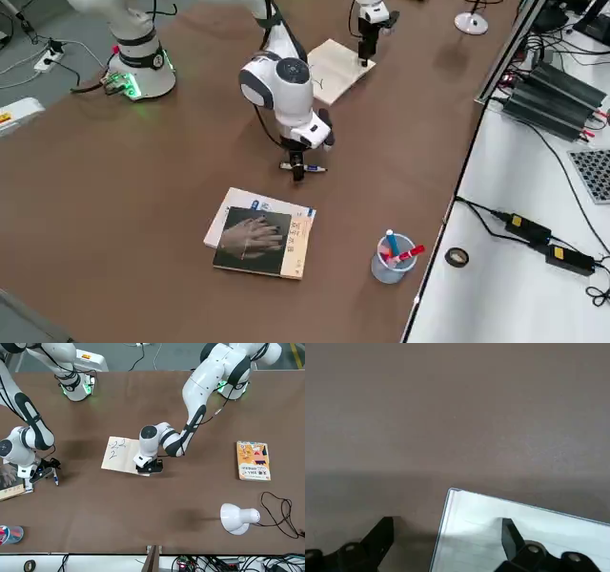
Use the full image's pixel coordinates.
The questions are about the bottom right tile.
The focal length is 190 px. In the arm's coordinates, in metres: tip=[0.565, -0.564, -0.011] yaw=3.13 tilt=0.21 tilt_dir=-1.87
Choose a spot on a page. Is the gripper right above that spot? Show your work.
Page: pixel (476, 524)
Going straight down, the gripper lands at: (448, 520)
Error right in the picture ≈ 0.022 m
Error up in the picture ≈ 0.001 m
Picture right, in the arm's axes = (cos(yaw), sin(yaw)) = (cos(3.13), sin(3.13)) = (-1.000, 0.012)
Picture up, in the arm's axes = (-sin(yaw), cos(yaw)) = (-0.012, -1.000)
Move = error right · picture right + error up · picture up = 0.022 · (-1.000, 0.012) + 0.001 · (-0.012, -1.000) = (-0.022, -0.001) m
New position = tip + move = (0.565, -0.564) + (-0.022, -0.001) = (0.543, -0.565) m
Length of the move = √((-0.022)² + (-0.001)²) = 0.022 m
Lined up (within 0.02 m)? 0.022 ≥ 0.02, so no
